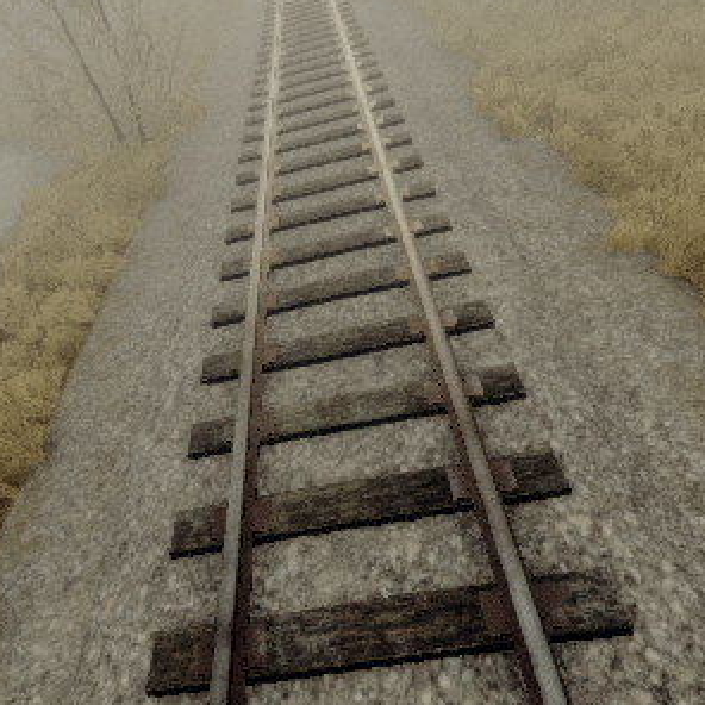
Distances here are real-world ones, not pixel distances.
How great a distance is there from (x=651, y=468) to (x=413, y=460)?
145 centimetres

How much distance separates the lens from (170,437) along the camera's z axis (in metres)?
5.95

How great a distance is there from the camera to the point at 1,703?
4.24 metres

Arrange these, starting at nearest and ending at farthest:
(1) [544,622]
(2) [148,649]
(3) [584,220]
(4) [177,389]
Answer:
(1) [544,622] → (2) [148,649] → (4) [177,389] → (3) [584,220]

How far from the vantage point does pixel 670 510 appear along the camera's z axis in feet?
15.2

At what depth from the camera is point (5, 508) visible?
654 cm

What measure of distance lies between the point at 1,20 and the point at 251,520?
10.6 m

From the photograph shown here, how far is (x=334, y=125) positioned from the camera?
12.1m

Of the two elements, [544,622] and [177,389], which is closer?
[544,622]

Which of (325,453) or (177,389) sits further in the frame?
(177,389)

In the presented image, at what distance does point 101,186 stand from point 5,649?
9802mm

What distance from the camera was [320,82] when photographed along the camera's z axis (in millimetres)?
14696

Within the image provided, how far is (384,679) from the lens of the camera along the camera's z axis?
3.85 metres

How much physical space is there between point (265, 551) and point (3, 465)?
3372mm

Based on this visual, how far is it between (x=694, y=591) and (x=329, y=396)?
2837 mm

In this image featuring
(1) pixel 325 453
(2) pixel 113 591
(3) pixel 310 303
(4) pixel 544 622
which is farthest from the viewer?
(3) pixel 310 303

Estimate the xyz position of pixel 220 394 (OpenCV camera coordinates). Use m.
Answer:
(-1.14, 0.36, 6.32)

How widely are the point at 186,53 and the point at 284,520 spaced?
69.4ft

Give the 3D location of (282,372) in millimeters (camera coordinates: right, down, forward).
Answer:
(-629, 179, 6416)

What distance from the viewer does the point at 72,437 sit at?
256 inches

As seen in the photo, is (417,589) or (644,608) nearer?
(644,608)

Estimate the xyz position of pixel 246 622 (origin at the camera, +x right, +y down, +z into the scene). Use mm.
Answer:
(-613, 1519, 4187)

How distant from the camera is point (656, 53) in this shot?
1235cm
